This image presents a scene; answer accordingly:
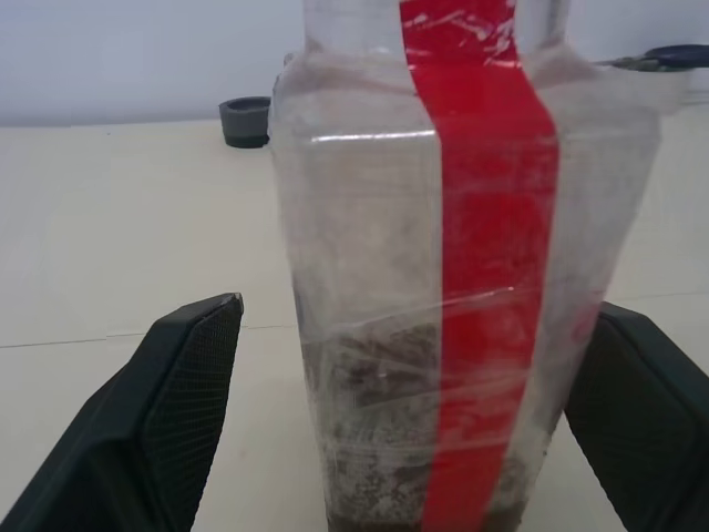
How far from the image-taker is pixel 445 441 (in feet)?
0.22

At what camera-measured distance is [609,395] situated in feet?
0.24

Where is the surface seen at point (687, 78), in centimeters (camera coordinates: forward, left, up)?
(44.5, -34.5, 19.8)

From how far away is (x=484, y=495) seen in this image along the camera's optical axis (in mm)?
75

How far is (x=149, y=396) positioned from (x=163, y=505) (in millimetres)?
16

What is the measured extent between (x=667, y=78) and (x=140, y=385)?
1.831 ft

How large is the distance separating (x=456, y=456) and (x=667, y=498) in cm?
2.9

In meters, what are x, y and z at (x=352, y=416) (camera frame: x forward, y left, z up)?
(0.067, 0.000, -0.023)

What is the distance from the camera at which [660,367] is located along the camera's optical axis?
0.07 metres

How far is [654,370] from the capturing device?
6.5cm

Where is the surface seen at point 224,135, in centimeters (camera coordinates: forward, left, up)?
(42.7, 12.9, 13.1)

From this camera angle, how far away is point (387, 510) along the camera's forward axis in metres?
0.08

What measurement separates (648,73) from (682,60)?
44mm

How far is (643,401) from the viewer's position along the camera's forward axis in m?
0.07

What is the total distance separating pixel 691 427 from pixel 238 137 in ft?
1.36

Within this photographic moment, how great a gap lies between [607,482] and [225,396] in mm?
70

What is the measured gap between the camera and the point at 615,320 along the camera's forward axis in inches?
2.92

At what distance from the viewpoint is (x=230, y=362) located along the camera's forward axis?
0.09m
